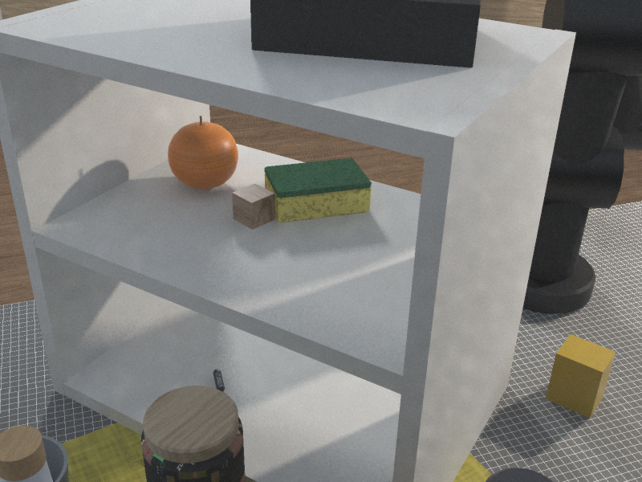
Query: Work out how far the block seen at (579,375) is from the camera's viewpoint.
Result: 31.7 inches.
Query: Under 16 inches from the camera, the surface at (518,437)? Answer yes or no.
Result: No.
Query: Estimate, in the real 3D scene, the distance from the cube seen at (253,206) to the block seen at (579,375).
Result: 15.5 inches.
Query: Of the two, the surface at (416,357) and the cube seen at (253,206), which is closest to the camera?
Result: The surface at (416,357).
Query: How far off is the sponge seen at (318,189) from whoever took this picture?
Result: 29.1 inches.
Query: Tell me the distance between the camera and the surface at (119,114).
Result: 30.8 inches.
